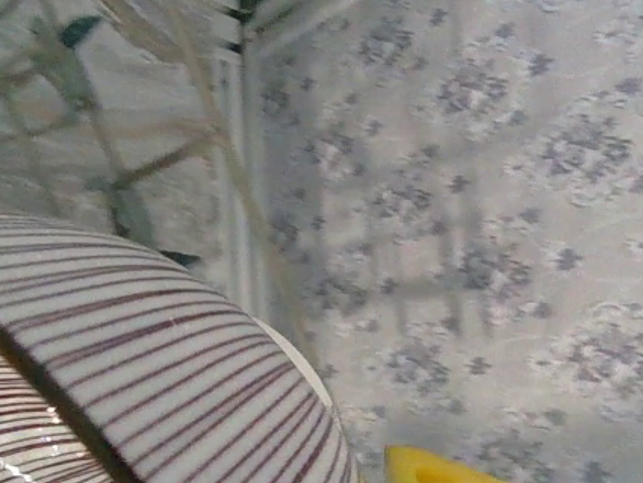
The striped cream bowl at x=90, y=391 to the surface at x=512, y=123, how far in inches?

13.6

The striped cream bowl at x=90, y=391 or the surface at x=439, y=424: which one is farther away from the camera?

surface at x=439, y=424

What's the depth of the surface at x=604, y=414 in this frame in inches?

12.0

Is the separation between the surface at x=574, y=467 and the camera under 8 in?

No

Note to self: check how much farther the surface at x=512, y=123 is from the camera than the surface at x=642, y=211. In inches, please.

2.2

Is the surface at x=158, y=302 less than 4 in from the camera?

Yes

From where this photo was taken, how far away is the surface at x=628, y=88 in inches?

12.0

